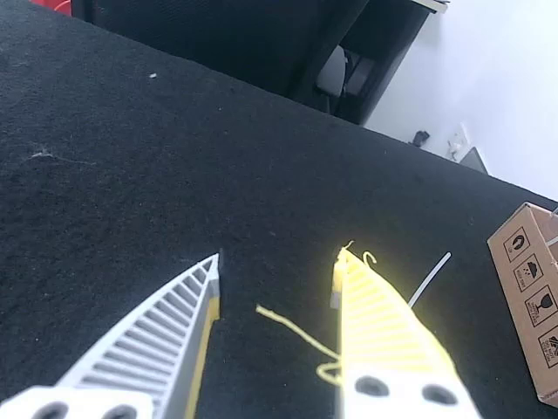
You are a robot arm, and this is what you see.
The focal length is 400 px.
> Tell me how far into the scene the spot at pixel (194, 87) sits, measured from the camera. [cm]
Around 45.8 cm.
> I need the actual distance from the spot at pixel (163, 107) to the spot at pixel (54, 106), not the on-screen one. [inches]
Looks like 3.9 in.
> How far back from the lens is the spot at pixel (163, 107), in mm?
411 mm from the camera.
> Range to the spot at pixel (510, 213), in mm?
463 mm.
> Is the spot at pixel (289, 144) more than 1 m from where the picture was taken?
No
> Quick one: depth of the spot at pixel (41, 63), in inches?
Estimated at 15.9 in.
